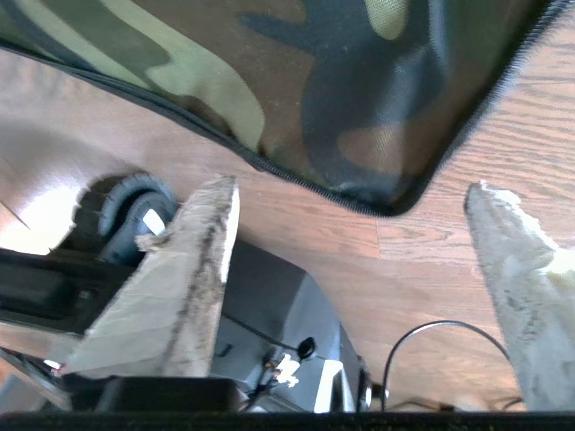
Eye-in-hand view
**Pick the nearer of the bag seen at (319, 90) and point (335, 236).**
bag seen at (319, 90)

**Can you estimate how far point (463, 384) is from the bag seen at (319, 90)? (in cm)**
76.4

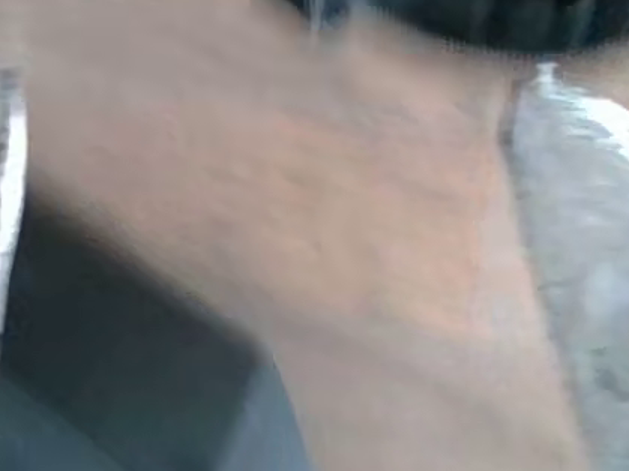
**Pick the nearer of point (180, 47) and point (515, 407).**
point (180, 47)

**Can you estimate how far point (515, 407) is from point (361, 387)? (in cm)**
8.8

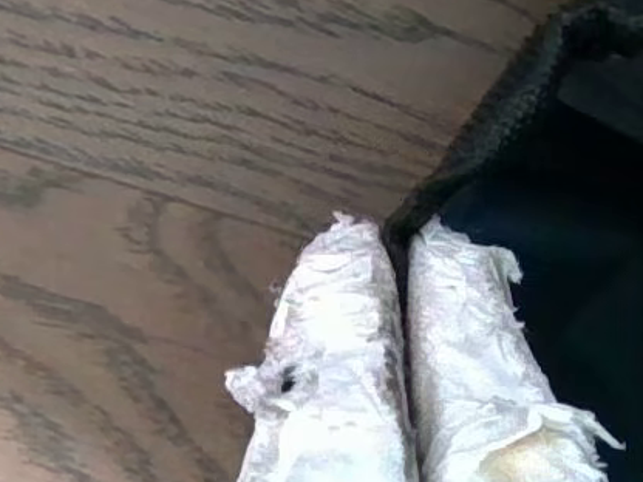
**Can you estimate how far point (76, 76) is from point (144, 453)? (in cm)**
7.5

